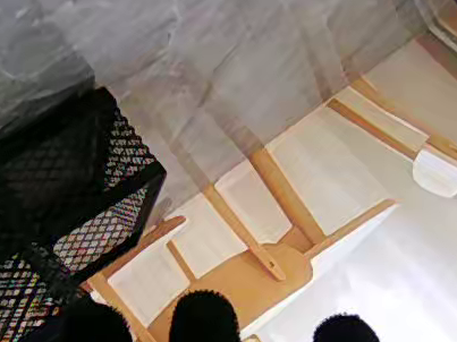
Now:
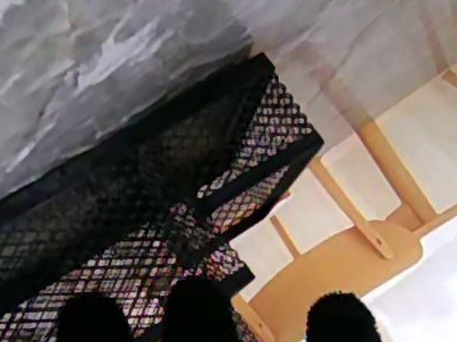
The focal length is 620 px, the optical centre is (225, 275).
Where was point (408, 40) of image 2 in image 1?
[276, 71]
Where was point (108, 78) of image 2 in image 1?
out of view
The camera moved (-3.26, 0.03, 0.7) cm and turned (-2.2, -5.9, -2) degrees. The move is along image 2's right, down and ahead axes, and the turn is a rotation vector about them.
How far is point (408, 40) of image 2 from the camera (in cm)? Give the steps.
Same point in image 1: (276, 71)
Lens distortion: small
Without the rotation = (276, 71) rotated by (2.2, 5.9, 2) degrees = (350, 44)
Parallax in x = 350 - 408 = -58 px
Pixels from centre = 350 - 225 = 125 px
Depth = (focal length * move right - pixels from centre * move ahead) / parallax = (620 * (-3.26) - 125 * 0.7) / (-58) = (-2021.2 - 87.5) / (-58) = -2108.7 / (-58) = 36.4 cm
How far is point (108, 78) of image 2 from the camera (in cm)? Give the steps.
Same point in image 1: out of view, so can't triangulate
Depth ≈ 17.6 cm
